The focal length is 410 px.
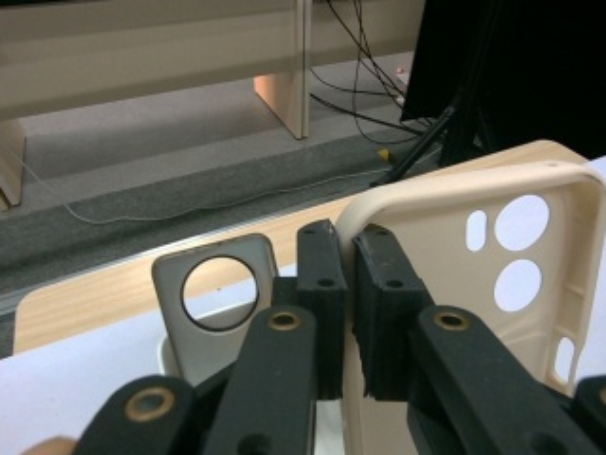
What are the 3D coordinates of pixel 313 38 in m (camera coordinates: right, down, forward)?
(0.041, -0.735, 1.597)

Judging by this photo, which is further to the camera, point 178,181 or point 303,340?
point 178,181

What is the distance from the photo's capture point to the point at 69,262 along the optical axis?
1.346m

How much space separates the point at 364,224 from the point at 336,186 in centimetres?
153.3

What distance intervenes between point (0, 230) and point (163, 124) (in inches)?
33.10

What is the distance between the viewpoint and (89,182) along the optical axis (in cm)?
165.6

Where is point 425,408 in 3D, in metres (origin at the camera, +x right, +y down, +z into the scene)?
(0.022, 0.032, 0.072)

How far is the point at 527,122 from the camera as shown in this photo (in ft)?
4.368

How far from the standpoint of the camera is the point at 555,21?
1139 millimetres

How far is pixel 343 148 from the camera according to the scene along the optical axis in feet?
5.997

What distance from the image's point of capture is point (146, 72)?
1.446m

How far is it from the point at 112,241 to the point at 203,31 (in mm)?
795

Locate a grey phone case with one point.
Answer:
(216, 300)

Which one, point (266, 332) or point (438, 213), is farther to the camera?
point (438, 213)

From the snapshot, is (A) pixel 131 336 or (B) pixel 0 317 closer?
(A) pixel 131 336

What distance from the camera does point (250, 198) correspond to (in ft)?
5.191

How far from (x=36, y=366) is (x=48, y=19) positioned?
125.9cm

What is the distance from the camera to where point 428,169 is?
1.697m
